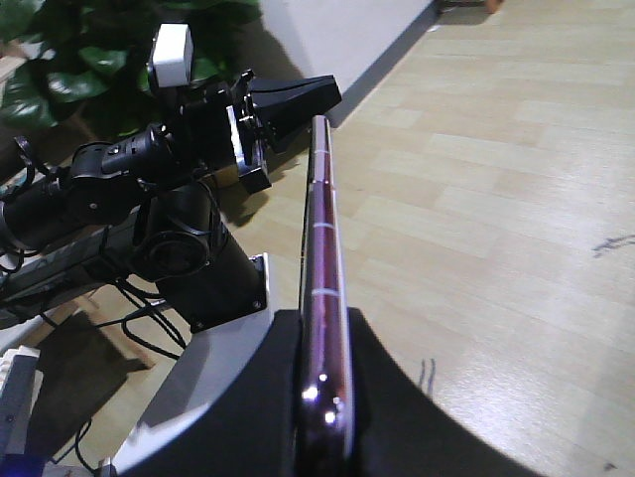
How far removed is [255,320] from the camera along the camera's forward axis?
567 mm

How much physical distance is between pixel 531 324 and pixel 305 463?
1331mm

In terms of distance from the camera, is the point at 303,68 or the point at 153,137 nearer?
the point at 153,137

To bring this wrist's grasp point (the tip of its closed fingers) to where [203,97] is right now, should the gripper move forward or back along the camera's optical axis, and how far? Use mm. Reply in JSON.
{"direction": "forward", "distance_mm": 275}

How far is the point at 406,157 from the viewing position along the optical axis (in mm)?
1873

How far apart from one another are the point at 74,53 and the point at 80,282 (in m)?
1.282

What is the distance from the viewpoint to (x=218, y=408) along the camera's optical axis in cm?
7.5

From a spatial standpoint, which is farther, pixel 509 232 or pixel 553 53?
pixel 553 53

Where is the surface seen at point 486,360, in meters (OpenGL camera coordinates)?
(0.421, -0.345, -1.256)

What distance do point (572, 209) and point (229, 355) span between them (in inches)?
49.60

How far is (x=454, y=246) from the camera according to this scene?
1.518 m

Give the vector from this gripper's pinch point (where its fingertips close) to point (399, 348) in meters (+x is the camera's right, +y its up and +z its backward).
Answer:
(0.218, -0.313, -1.242)

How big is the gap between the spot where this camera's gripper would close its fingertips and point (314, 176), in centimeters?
7.4

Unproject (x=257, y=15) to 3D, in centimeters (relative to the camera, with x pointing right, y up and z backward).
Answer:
(-22.2, 73.8, -175.0)

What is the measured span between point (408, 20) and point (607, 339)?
170.4cm

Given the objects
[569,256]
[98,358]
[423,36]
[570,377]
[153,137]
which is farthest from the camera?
[423,36]

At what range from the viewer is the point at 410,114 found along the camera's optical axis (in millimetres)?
2052

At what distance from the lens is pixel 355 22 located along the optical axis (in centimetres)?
206.4

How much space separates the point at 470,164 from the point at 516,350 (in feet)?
2.376

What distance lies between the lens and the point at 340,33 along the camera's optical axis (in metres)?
2.015

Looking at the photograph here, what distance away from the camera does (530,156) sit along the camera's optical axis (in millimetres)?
1682

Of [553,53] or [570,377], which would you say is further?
[553,53]

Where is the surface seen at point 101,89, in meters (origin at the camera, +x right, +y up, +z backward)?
(-0.695, 0.426, -1.574)

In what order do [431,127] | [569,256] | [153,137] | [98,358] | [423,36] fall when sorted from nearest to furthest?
[153,137]
[569,256]
[98,358]
[431,127]
[423,36]

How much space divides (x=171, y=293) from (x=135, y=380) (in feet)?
3.838

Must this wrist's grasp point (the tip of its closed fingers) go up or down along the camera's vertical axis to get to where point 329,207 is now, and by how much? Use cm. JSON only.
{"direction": "up", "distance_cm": 3.5}

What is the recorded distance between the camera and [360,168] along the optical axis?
191.5 cm
